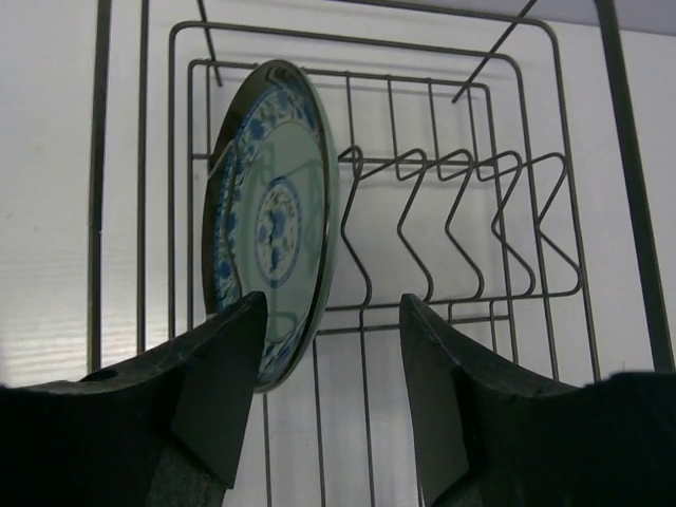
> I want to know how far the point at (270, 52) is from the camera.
28.6 cm.
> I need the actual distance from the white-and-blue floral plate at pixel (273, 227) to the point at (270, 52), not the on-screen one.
16.1 cm.
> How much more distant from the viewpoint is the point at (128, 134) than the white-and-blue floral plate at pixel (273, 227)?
6.5 cm.
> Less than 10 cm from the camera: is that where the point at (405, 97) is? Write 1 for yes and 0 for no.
0
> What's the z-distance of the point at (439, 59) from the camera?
31.9 cm.
